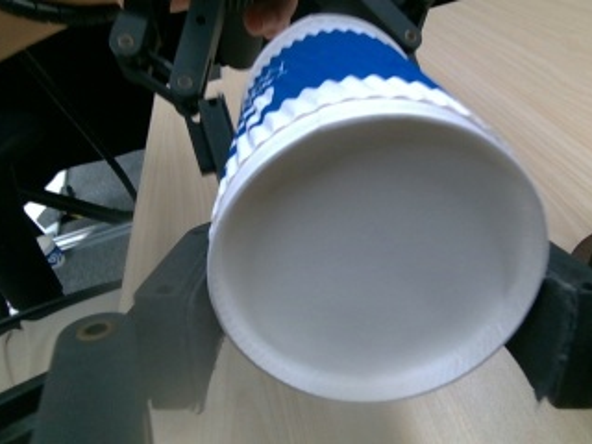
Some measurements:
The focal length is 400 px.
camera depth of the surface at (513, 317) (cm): 8
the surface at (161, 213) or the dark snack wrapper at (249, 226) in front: Not in this picture
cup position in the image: (372, 241)
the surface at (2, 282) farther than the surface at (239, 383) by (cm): 30
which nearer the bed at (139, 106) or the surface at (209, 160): No bed visible
